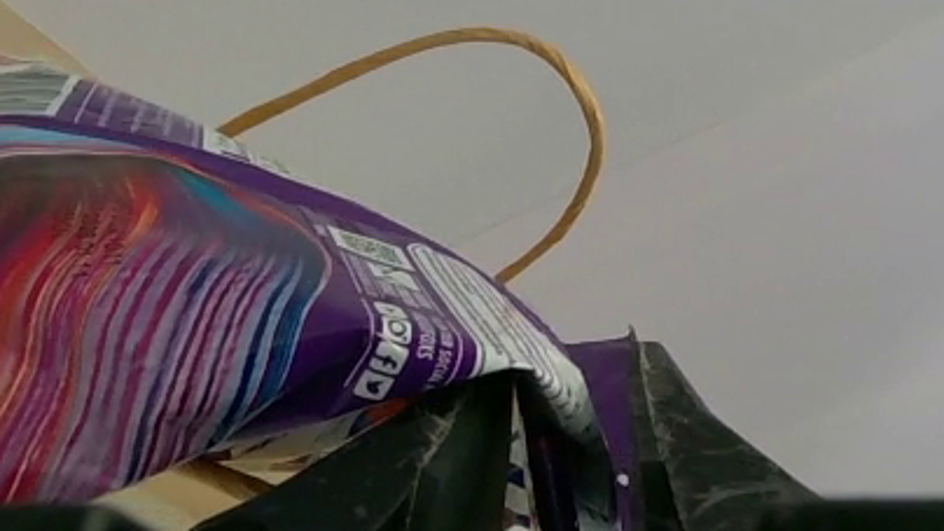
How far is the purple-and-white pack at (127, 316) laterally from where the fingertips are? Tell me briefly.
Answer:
Close to 5.0cm to the left.
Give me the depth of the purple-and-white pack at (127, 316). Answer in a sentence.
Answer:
I'd estimate 10.7cm.
